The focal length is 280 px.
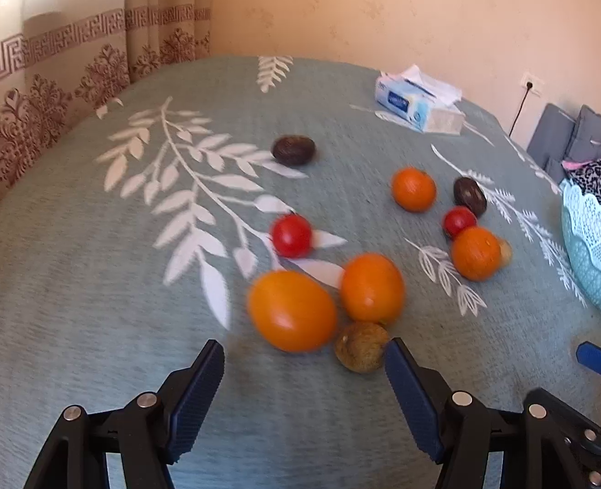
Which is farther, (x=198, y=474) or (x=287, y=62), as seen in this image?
(x=287, y=62)

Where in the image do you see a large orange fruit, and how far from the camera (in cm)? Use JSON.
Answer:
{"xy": [290, 310], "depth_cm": 11.9}

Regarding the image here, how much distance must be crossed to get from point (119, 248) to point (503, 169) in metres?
0.475

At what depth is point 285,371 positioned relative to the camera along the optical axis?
0.411ft

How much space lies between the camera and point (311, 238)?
17.4 centimetres

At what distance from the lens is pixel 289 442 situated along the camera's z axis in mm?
101

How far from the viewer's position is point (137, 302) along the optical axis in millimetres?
140

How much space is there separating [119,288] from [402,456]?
18.0 centimetres

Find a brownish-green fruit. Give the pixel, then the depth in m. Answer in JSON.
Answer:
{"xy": [361, 347], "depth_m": 0.123}

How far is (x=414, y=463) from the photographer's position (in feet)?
0.312

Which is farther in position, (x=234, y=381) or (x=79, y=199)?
(x=79, y=199)

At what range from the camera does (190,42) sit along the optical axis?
0.576 metres

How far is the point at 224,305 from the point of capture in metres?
0.147

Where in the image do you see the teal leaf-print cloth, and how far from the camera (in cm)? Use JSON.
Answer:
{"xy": [79, 287], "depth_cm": 13.8}

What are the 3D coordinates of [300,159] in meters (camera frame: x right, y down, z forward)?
(0.000, -0.075, 0.240)

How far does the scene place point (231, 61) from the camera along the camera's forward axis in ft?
1.462

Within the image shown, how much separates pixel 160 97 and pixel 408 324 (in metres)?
0.434

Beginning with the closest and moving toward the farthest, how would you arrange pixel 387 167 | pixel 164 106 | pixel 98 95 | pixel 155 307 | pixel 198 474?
pixel 198 474, pixel 155 307, pixel 387 167, pixel 164 106, pixel 98 95

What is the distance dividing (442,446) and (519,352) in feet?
0.488

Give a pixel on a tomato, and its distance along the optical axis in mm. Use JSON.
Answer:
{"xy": [290, 236], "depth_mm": 165}

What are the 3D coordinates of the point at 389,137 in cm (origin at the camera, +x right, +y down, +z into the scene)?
(10.6, -13.2, 31.3)

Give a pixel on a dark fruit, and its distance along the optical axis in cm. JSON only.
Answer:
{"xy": [293, 150], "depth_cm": 23.5}
